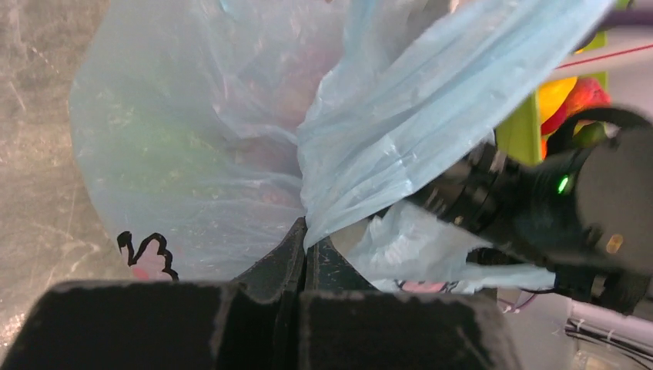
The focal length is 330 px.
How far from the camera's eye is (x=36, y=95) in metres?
0.234

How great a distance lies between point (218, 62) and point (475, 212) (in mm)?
213

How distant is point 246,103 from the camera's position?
256 millimetres

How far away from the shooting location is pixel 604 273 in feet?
0.629

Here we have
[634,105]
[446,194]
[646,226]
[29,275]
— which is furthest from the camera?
[634,105]

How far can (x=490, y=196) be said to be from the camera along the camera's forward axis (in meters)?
0.191

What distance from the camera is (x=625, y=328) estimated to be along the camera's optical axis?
0.697 metres

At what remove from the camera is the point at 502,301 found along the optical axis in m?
0.600

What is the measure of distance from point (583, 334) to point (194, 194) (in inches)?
36.61

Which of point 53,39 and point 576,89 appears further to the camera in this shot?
point 576,89

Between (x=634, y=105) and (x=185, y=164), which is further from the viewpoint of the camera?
(x=634, y=105)

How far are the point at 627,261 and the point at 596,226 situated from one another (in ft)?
0.055

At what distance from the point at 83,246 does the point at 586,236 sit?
315 millimetres

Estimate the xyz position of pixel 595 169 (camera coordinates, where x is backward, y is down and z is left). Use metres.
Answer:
(-0.127, -0.007, -0.105)

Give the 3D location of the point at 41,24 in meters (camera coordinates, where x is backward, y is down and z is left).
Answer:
(-0.233, -0.115, 0.202)

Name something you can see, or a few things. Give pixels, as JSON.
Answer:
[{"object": "bag", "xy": [400, 116]}]

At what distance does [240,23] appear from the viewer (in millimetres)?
257

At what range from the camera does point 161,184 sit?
0.833ft
